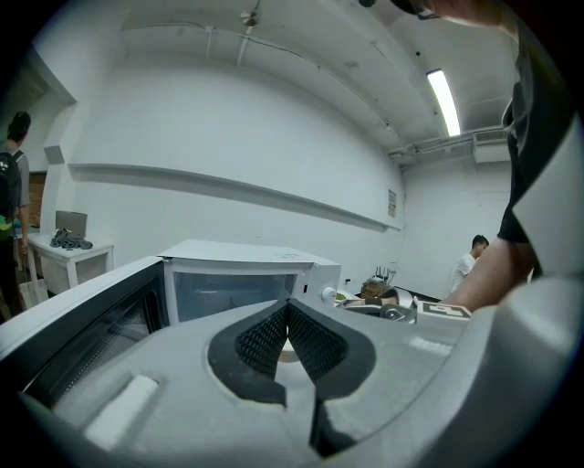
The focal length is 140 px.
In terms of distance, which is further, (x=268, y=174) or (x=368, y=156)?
(x=368, y=156)

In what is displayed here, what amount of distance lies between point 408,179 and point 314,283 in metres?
3.989

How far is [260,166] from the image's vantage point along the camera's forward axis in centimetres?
128.6

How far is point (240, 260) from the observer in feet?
0.942

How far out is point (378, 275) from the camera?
2.507m

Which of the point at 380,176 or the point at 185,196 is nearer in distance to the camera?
the point at 185,196

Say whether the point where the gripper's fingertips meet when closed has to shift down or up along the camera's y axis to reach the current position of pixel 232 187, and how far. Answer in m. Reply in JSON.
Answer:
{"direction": "up", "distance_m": 0.506}

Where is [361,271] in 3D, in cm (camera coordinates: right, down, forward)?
(132.4, 73.9, 232.5)

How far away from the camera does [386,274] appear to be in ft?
8.152

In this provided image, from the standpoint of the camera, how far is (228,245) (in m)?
0.460

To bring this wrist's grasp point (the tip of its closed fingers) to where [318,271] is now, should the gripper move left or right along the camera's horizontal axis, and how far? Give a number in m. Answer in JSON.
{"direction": "right", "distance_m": 0.067}

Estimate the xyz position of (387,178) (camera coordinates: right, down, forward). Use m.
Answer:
(2.011, -1.101, 2.404)

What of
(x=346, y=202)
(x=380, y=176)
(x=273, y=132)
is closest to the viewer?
(x=273, y=132)

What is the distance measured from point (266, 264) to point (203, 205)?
1247mm

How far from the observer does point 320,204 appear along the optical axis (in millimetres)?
1705

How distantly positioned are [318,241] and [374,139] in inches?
94.32

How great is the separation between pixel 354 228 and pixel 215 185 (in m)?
2.065

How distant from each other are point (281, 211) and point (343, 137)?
5.033 feet

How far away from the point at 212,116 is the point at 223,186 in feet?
2.402

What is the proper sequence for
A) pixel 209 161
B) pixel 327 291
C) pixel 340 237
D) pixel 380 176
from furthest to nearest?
1. pixel 380 176
2. pixel 340 237
3. pixel 209 161
4. pixel 327 291

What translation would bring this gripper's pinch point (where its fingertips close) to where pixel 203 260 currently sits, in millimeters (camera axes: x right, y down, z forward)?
(-181, 3, 135)

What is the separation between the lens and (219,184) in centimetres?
126.0

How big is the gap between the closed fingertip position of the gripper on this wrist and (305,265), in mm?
245

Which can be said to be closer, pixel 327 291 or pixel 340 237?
pixel 327 291

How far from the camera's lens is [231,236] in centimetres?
134.6

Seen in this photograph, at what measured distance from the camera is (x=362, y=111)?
1667mm

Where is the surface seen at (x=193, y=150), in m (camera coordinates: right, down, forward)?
(-0.871, -0.740, 0.995)
